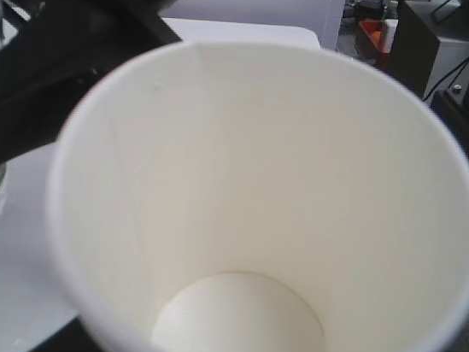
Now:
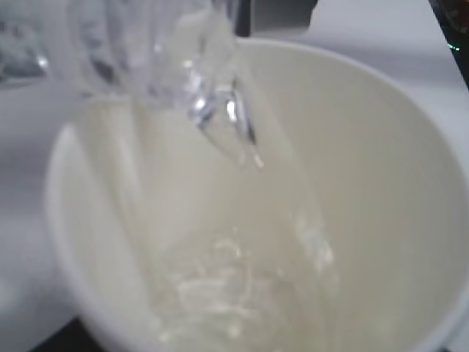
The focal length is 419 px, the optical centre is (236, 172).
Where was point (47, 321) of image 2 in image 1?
out of view
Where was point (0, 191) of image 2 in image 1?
out of view
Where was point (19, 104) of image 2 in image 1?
out of view
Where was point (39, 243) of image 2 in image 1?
out of view
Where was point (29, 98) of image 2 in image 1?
out of view
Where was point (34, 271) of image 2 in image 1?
out of view
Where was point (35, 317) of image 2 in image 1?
out of view
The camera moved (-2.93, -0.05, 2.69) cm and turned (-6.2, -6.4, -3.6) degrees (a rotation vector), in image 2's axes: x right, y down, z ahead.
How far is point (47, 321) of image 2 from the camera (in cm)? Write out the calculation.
Match in image 1: out of view, so can't triangulate
Estimated depth ≈ 17.7 cm
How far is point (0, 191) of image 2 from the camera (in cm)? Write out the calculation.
Match in image 1: out of view, so can't triangulate
Estimated depth ≈ 22.9 cm
